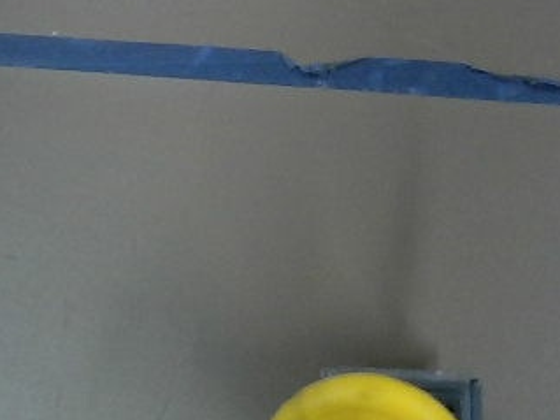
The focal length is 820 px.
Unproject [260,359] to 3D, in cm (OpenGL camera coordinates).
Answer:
(-0.5, -4.0, -22.0)

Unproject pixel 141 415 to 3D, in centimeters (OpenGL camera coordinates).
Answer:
(-3.8, -5.6, -22.4)

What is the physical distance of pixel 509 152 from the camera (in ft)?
0.711

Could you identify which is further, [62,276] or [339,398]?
[62,276]

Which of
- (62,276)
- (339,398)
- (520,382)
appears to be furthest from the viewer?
(62,276)

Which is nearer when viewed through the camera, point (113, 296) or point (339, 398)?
point (339, 398)

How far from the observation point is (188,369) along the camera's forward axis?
223 mm

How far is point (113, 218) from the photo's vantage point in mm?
232

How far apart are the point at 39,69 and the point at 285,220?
86 millimetres

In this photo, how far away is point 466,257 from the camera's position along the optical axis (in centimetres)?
21.5

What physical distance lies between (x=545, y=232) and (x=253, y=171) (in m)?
0.080

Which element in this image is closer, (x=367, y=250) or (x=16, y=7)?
(x=367, y=250)

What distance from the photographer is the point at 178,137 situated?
0.232 m

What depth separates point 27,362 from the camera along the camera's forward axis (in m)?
0.231

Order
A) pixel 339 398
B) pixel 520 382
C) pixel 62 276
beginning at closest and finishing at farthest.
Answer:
1. pixel 339 398
2. pixel 520 382
3. pixel 62 276

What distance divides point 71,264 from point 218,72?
6.8 centimetres

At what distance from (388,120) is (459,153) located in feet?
0.069

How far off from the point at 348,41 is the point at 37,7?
93 millimetres

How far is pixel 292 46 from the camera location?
9.04 inches

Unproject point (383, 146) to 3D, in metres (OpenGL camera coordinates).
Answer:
(0.028, 0.017, -0.222)

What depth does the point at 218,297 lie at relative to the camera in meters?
0.224

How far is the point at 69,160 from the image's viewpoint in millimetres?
236

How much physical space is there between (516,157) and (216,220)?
0.272 ft
